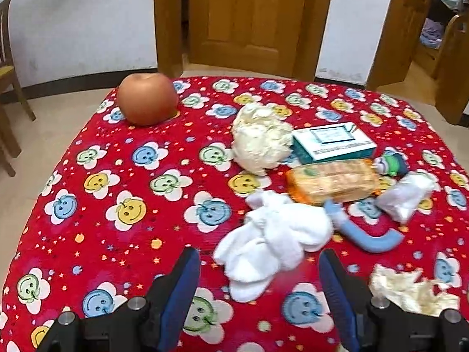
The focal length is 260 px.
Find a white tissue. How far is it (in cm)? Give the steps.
Position in the image: (261, 139)
Edge pixels: (234, 120), (282, 159)
Span in the image = √((282 - 234)² + (159 - 120)²) = 62 px
True span ≈ 6.0 cm
Depth = focal length × true span / span in the image = 260 × 6.0 / 62 = 25.2 cm
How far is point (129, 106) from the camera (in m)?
0.259
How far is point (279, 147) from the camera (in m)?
0.237
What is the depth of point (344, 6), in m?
1.112
